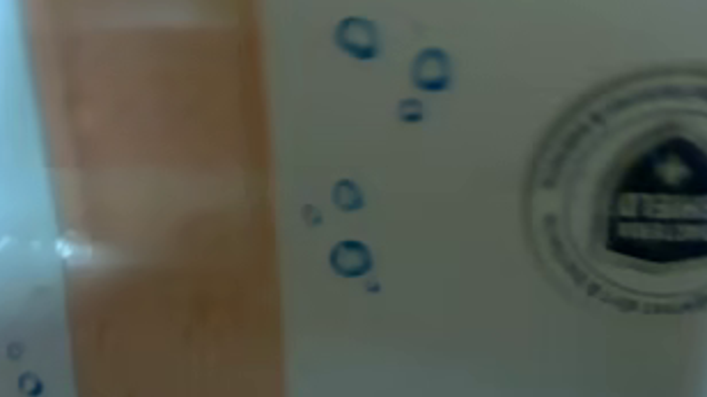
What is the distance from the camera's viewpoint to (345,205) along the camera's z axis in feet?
0.20

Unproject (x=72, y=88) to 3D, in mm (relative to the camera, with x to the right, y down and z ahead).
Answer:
(-23, -9, 61)

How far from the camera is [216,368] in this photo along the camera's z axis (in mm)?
69

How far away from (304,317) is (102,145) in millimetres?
22

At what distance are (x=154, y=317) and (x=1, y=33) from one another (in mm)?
27

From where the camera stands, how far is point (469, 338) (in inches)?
2.54

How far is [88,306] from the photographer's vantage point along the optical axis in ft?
0.22

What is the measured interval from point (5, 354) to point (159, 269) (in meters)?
0.02

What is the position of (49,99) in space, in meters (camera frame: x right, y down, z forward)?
(-0.025, -0.008, 0.062)

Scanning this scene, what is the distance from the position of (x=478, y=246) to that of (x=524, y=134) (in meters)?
0.01

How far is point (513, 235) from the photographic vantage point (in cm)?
6.1

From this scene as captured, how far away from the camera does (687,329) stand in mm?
62

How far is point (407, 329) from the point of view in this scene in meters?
0.07

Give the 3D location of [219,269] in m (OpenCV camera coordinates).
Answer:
(-0.011, 0.006, 0.065)

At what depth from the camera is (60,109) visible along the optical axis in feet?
0.20

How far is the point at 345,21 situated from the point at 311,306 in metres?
0.03

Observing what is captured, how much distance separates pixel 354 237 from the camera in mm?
62
